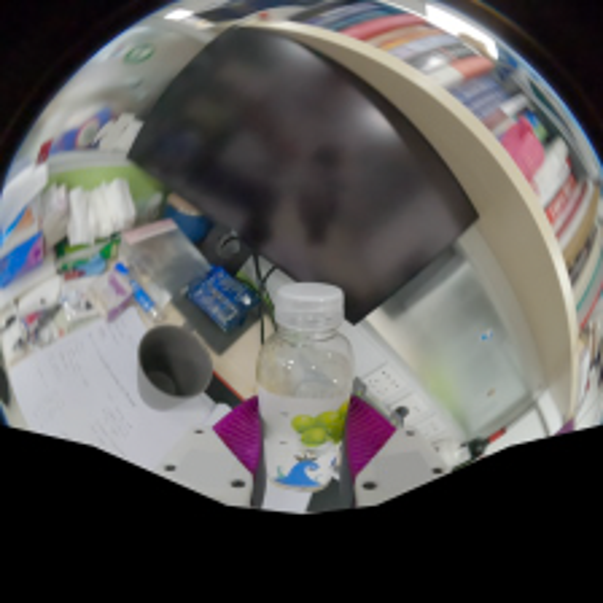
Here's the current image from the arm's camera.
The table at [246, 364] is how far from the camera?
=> Around 41.0 cm.
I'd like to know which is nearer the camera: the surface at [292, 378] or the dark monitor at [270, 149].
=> The surface at [292, 378].
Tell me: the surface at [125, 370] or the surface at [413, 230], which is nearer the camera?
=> The surface at [125, 370].
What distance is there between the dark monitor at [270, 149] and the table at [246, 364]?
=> Around 36.1 cm.
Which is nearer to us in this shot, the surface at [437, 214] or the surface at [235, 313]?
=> The surface at [437, 214].
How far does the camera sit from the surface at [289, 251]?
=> Around 37.7 cm.
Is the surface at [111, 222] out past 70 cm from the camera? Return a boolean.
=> False
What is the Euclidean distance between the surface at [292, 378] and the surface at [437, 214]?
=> Around 34.4 cm.
